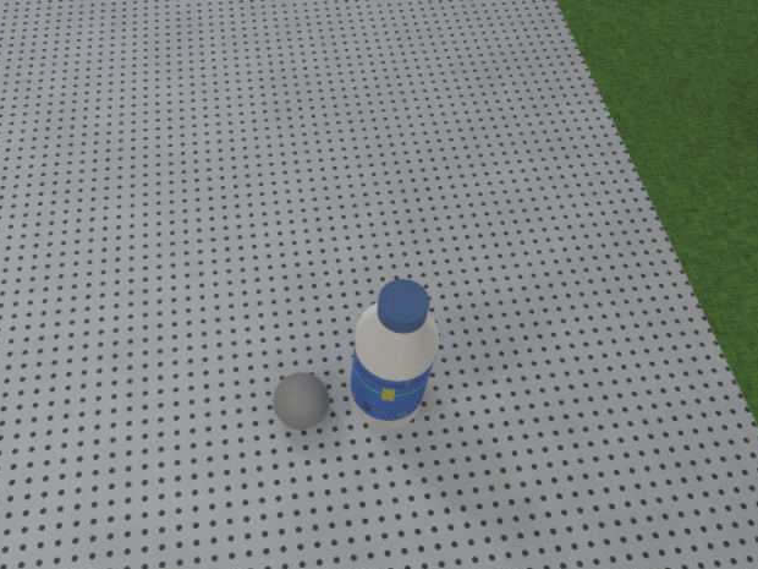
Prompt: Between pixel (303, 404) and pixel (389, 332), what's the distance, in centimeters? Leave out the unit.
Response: 9.4

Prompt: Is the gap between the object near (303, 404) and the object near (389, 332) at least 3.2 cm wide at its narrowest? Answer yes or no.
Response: No.

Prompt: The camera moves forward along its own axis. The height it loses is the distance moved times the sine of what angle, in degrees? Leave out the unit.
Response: 56

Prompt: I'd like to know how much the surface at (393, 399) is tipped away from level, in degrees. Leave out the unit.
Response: 90

